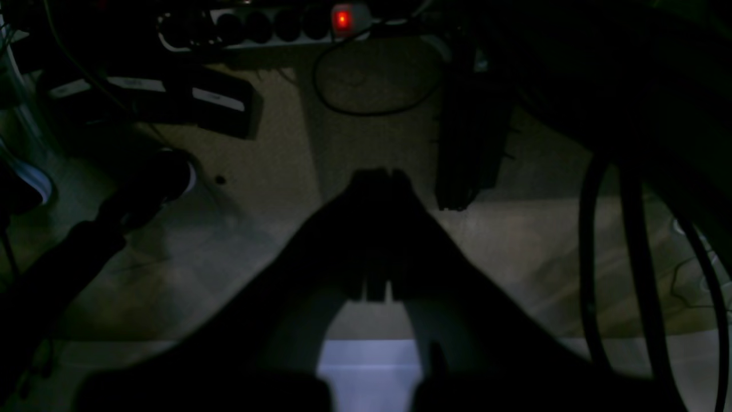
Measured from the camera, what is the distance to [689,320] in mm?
1013

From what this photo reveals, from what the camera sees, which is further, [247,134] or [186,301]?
[186,301]

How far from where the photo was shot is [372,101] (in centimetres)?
61.6

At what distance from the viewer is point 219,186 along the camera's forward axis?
74.6cm

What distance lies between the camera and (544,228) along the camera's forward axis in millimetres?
809

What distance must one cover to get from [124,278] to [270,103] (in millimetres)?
789

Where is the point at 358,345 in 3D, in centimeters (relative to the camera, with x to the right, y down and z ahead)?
(-4.4, 44.8, 102.0)

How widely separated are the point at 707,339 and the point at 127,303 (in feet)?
6.502

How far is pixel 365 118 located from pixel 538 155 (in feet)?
1.290

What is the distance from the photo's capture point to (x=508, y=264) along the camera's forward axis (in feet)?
2.908

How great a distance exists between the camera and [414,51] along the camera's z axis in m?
0.560

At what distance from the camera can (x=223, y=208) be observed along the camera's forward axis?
78.6 cm

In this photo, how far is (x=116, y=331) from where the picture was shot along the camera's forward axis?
3.723 ft

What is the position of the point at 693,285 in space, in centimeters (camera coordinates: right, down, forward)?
(96.1, 22.7, 91.0)

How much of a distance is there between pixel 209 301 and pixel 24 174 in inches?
22.10

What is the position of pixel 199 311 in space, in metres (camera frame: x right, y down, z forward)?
(-0.586, 0.344, 1.048)

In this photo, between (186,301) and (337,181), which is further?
(186,301)

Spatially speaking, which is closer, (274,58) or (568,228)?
(274,58)

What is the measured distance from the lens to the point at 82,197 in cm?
78.0

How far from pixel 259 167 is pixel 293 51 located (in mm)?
268

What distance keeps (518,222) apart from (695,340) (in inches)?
35.24
